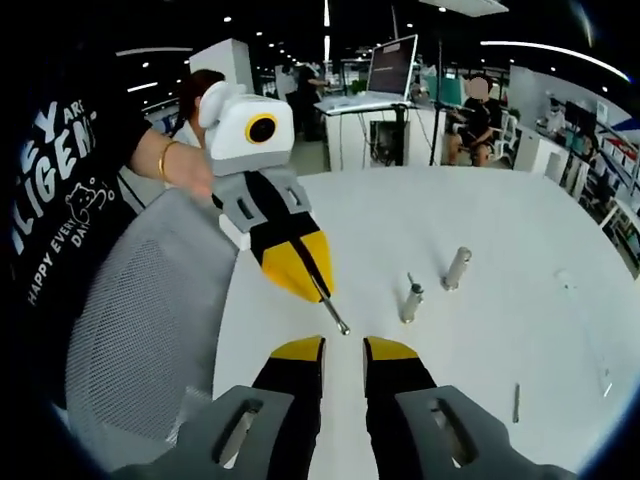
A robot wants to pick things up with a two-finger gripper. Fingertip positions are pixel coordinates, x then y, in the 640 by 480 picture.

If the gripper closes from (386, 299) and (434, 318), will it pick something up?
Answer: Yes

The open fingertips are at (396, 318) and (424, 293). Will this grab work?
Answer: Yes

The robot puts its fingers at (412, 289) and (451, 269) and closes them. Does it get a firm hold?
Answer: No

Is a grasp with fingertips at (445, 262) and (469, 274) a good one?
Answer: Yes

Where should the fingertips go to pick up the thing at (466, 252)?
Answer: [[443, 262], [470, 276]]

